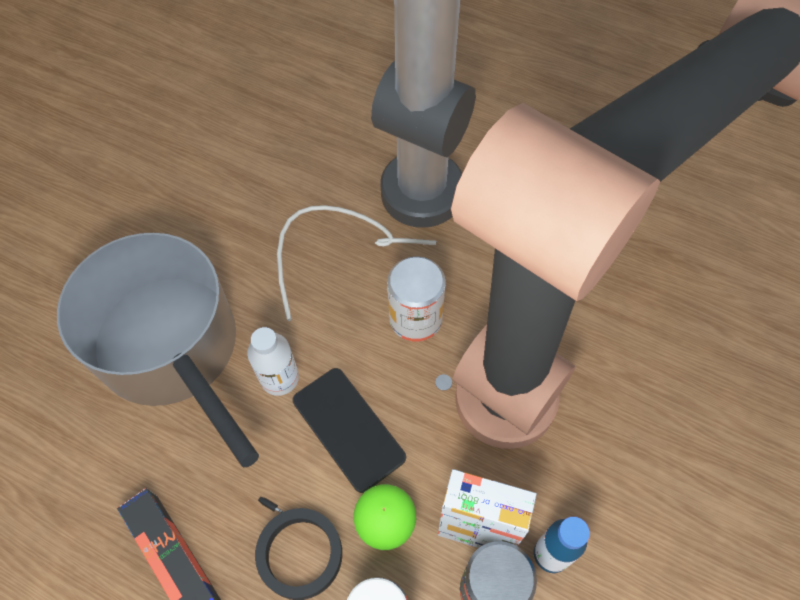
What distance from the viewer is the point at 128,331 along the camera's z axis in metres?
1.013

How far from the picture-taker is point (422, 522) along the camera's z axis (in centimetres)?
89.0

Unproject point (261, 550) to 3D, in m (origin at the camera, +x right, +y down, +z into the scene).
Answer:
(-0.162, 0.292, 0.854)

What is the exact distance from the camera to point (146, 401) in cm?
95.0

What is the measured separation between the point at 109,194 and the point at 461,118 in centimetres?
56.4

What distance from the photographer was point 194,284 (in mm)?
1047

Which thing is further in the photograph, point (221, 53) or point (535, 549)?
point (221, 53)

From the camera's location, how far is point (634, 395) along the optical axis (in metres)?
0.963

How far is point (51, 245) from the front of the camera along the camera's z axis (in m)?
1.087

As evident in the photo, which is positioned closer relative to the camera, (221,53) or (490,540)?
(490,540)

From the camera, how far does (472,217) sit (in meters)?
0.516

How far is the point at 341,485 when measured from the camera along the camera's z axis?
2.994 feet

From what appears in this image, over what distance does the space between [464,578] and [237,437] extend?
285 mm

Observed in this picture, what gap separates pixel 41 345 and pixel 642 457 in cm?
81.7

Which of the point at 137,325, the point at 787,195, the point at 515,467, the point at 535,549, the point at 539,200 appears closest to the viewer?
the point at 539,200

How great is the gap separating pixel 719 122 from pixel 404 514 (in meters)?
0.522

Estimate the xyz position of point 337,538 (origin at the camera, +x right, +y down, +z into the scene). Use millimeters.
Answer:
(-73, 280, 859)
